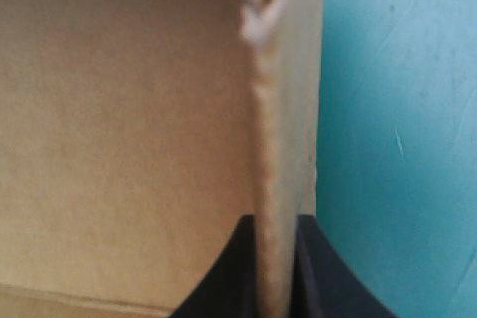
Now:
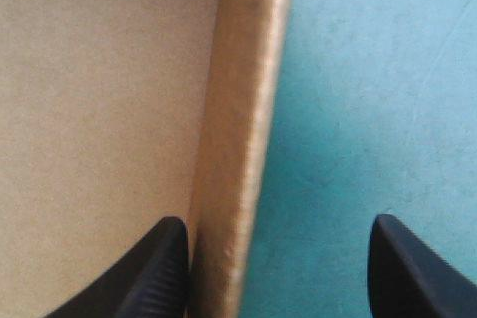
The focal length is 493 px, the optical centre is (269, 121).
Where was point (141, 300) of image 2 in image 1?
on the gripper
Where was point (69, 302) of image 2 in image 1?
on the gripper
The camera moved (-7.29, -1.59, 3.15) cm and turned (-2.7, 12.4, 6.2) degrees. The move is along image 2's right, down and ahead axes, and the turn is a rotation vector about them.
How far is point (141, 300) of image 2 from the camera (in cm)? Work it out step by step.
Same point in image 1: it moves with the camera, so can't triangulate
Estimated depth ~ 8.5 cm
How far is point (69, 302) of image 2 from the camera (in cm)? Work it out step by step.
Same point in image 1: it moves with the camera, so can't triangulate
Estimated depth ~ 8.2 cm
